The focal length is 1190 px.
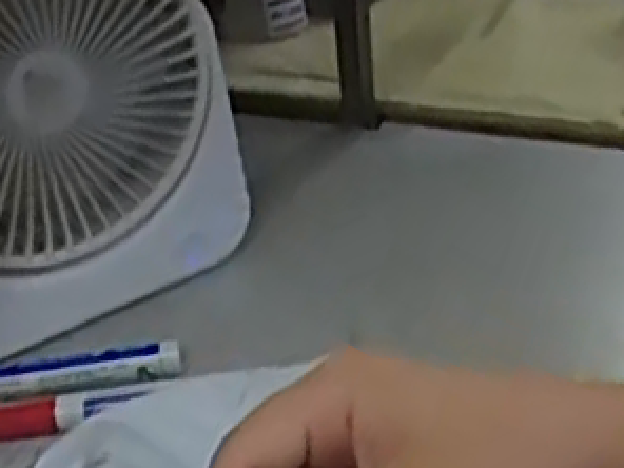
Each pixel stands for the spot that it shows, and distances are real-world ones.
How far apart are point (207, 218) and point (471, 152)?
198 millimetres

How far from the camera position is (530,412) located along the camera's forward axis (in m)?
0.347

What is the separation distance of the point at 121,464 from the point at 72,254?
0.430 feet

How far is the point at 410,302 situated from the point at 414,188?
0.258 feet

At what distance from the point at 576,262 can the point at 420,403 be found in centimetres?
41.6

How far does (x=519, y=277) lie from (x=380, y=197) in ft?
0.341

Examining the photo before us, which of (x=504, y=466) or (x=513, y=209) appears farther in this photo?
(x=513, y=209)

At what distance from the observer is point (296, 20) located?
0.949 meters

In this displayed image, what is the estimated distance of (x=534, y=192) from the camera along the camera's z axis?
736 millimetres

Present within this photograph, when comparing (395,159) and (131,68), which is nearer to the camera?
(131,68)

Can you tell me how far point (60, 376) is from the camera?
55.8cm

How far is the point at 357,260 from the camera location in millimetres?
787

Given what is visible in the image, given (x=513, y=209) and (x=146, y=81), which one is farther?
(x=513, y=209)

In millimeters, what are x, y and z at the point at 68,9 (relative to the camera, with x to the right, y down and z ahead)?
(-107, -100, 540)

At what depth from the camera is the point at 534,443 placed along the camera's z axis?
34.7 centimetres

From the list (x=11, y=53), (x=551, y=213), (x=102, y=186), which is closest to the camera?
(x=11, y=53)

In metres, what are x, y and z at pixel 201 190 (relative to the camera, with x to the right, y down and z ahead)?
(-0.057, -0.022, 0.620)

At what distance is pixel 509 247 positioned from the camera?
0.751m

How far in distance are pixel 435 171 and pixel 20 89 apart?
294 mm

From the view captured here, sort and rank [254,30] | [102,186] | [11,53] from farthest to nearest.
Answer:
1. [254,30]
2. [102,186]
3. [11,53]

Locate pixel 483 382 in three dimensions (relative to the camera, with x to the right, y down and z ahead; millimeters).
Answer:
(51, 44, 350)

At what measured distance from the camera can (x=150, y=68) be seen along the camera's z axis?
0.589m

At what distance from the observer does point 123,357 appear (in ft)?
1.835
